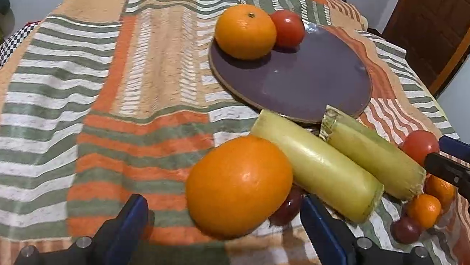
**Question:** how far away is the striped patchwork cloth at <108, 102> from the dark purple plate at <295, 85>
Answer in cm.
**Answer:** Looks like 18.8 cm.

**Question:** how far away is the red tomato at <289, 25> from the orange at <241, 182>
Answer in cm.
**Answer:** Looks like 20.7 cm.

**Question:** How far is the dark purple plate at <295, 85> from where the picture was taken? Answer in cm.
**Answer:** 21.9 cm from the camera.

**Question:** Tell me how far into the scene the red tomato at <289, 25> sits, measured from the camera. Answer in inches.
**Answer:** Roughly 9.0 in from the viewpoint.

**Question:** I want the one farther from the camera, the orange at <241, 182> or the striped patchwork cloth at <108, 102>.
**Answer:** The striped patchwork cloth is farther.

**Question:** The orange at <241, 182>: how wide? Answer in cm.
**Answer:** Best guess: 6.2 cm.

